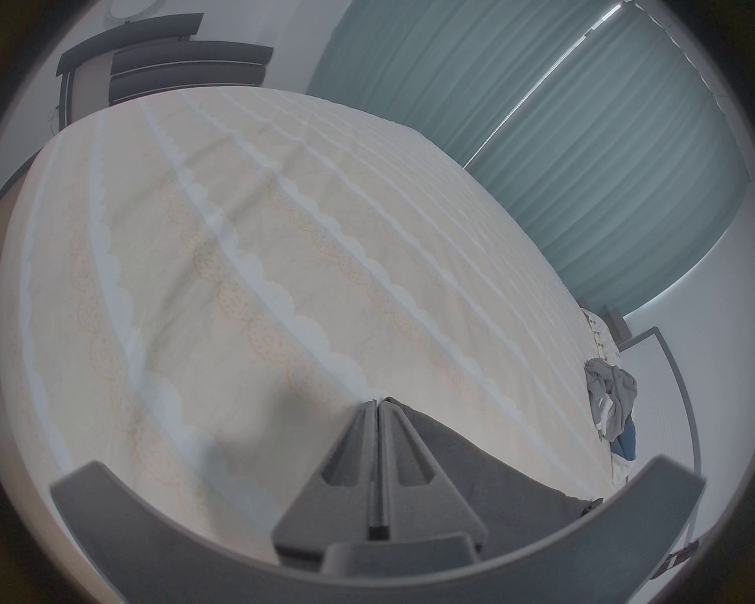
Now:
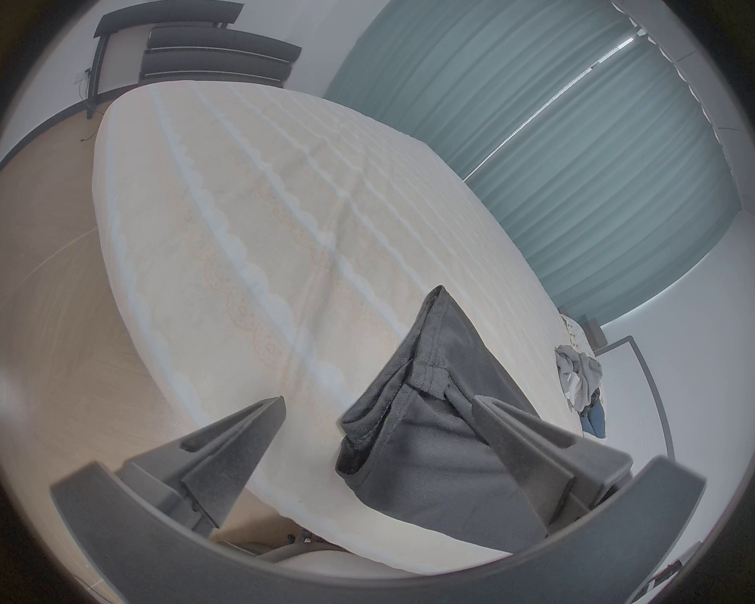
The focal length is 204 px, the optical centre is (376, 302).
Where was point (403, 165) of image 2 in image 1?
[373, 150]
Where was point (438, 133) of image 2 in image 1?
[430, 119]
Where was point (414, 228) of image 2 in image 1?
[370, 250]
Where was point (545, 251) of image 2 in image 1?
[560, 239]
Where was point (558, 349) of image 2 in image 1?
[588, 367]
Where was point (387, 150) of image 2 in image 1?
[352, 133]
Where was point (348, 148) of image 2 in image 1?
[276, 136]
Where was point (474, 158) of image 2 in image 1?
[472, 142]
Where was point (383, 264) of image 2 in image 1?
[259, 374]
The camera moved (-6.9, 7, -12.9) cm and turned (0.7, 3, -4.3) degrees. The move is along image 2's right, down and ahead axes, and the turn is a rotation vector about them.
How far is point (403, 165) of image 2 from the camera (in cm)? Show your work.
In image 1: (373, 150)
Lens distortion: too large to triangulate
Depth by eye ≈ 44.8 cm
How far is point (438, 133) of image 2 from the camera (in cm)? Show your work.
In image 1: (430, 119)
Lens distortion: too large to triangulate
Depth by eye ≈ 130.7 cm
